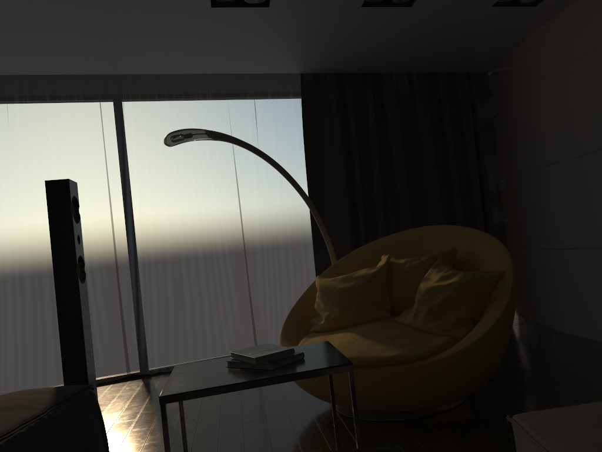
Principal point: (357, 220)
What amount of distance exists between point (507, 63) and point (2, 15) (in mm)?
3941

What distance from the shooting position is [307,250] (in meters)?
5.06

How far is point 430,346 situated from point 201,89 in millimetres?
3397

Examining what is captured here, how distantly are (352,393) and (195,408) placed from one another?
2.08 metres

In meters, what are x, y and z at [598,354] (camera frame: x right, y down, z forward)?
(1.64, 0.91, 3.54)

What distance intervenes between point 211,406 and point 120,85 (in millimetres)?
2943

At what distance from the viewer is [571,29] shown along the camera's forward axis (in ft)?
12.6

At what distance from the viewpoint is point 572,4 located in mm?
3788

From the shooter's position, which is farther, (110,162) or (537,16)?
(110,162)

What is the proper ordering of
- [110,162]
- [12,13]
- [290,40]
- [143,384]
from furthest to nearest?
[110,162], [143,384], [290,40], [12,13]

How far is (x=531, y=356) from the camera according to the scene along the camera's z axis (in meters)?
3.66

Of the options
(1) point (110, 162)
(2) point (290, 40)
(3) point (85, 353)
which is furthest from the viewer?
(1) point (110, 162)

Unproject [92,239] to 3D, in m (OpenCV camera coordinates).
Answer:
(-2.27, 0.16, 4.42)

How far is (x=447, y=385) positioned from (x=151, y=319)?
9.90 feet

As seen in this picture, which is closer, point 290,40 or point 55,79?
point 290,40

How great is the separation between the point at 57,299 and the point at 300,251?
11.0 feet

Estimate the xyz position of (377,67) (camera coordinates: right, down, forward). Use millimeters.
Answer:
(182, -1393, 4717)

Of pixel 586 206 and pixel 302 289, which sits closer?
pixel 586 206

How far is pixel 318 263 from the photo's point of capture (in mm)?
4670

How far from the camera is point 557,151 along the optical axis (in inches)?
163

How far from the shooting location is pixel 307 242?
5061mm

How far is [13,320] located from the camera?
4.21m

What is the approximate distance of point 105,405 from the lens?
3.70m
